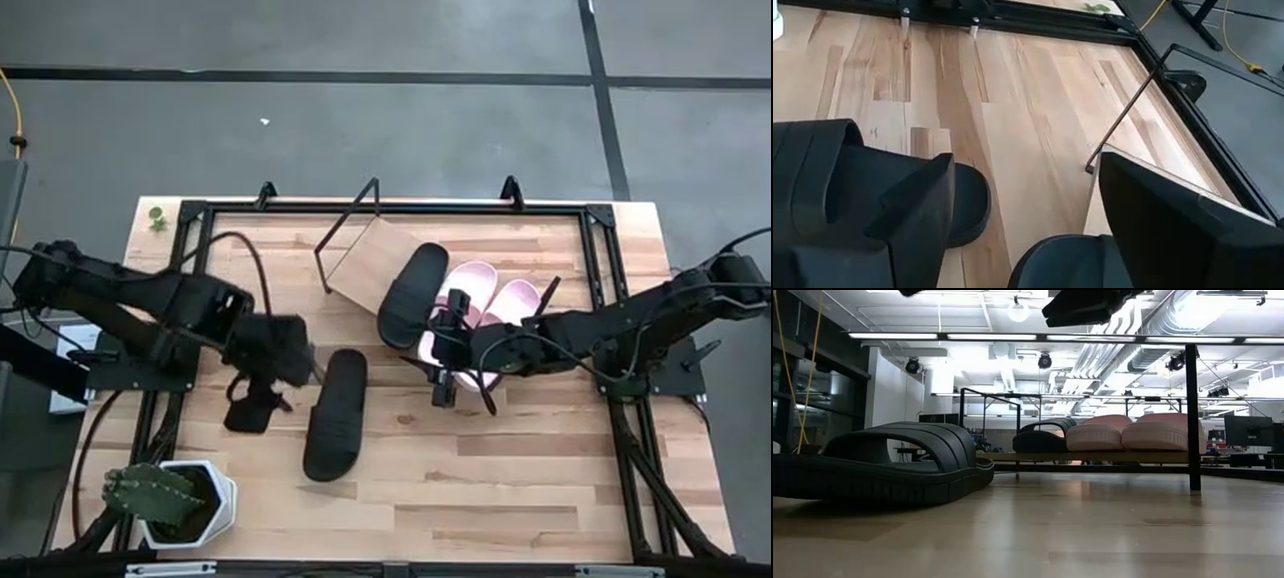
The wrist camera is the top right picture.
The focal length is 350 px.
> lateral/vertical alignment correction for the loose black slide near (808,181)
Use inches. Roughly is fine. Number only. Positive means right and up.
[-6, -3]
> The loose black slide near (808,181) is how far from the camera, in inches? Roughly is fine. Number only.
10
